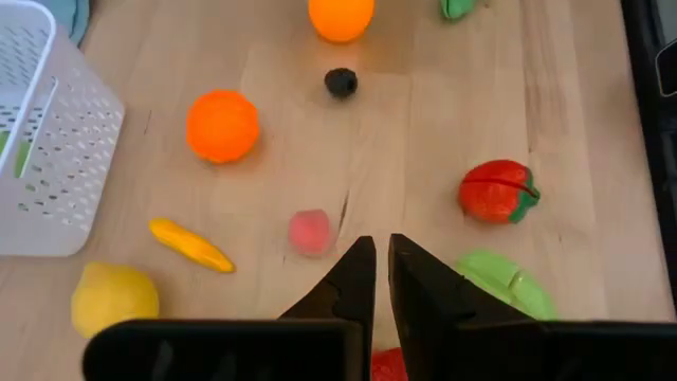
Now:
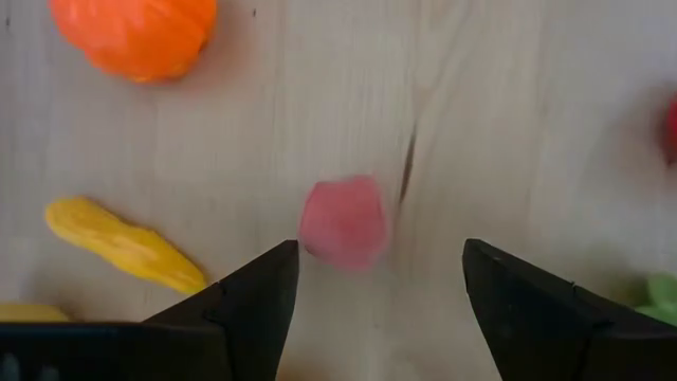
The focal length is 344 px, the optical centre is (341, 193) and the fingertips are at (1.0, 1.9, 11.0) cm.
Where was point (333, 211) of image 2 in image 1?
[304, 225]
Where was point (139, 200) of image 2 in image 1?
[199, 222]
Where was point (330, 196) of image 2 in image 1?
[303, 218]
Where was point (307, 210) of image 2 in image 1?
[291, 224]
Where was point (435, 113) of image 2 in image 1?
[358, 185]
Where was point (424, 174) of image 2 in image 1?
[352, 213]
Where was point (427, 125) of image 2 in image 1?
[354, 190]
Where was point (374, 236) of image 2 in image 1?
[325, 239]
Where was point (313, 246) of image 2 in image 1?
[294, 242]
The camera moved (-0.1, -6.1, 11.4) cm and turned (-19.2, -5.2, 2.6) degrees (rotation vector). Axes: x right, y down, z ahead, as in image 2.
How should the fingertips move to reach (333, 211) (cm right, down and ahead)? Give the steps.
Same point in image 1: (304, 225)
Lens distortion: small
Without the rotation = (304, 225) rotated by (19.2, 5.2, -2.6) degrees = (334, 109)
Shift in y = 109 − 211 = -102 px
Pixels from centre = 109 − 193 = -84 px
Depth = (focal length × move down − pixels from centre × move ahead) / shift = (344 × (-6.1) − (-84) × 11.4) / (-102) = (-2098.4 − (-957.6)) / (-102) = -1140.8 / (-102) = 11.2 cm
Right of the camera = (x − centre x) × depth / focal length = (333 − 341) × 11.2 / 344 = -0.3 cm
Down from the camera = (y − centre y) × depth / focal length = (211 − 193) × 11.2 / 344 = 0.6 cm
From the fingertips = (right, down, depth) − fingertips = (-0.3, 0.6, 11.2) − (1.0, 1.9, 11.0) = (-1.3, -1.3, 0.2) cm
Between the fingers? maybe
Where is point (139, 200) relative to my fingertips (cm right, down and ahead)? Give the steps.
Same point in image 1: (199, 222)
Lens distortion: small
Without the rotation = (199, 222) rotated by (19.2, 5.2, -2.6) degrees = (230, 112)
Shift in x = 230 − 139 = 91 px
Pixels from centre = 230 − 341 = -111 px
Depth = (focal length × move right − pixels from centre × move ahead) / shift = (344 × (-0.1) − (-111) × 11.4) / 91 = (-34.4 − (-1265.4)) / 91 = 1231 / 91 = 13.5 cm
Right of the camera = (x − centre x) × depth / focal length = (139 − 341) × 13.5 / 344 = -7.9 cm
Down from the camera = (y − centre y) × depth / focal length = (200 − 193) × 13.5 / 344 = 0.3 cm
From the fingertips = (right, down, depth) − fingertips = (-7.9, 0.3, 13.5) − (1.0, 1.9, 11.0) = (-8.9, -1.6, 2.5) cm
Between the fingers? no
